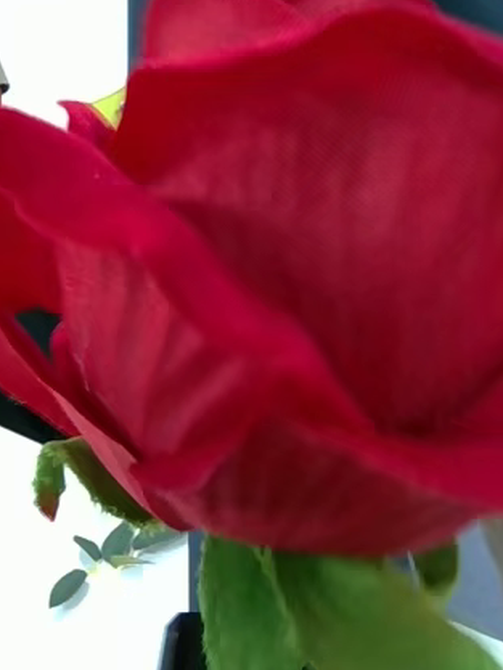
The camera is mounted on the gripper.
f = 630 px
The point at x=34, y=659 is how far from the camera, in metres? 0.554m
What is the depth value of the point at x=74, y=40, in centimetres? 238.7cm
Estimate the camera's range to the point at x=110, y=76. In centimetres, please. 252.9cm
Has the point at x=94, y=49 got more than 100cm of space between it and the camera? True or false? true
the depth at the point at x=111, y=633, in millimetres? 557mm
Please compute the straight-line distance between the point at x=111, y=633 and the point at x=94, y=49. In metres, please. 2.407m
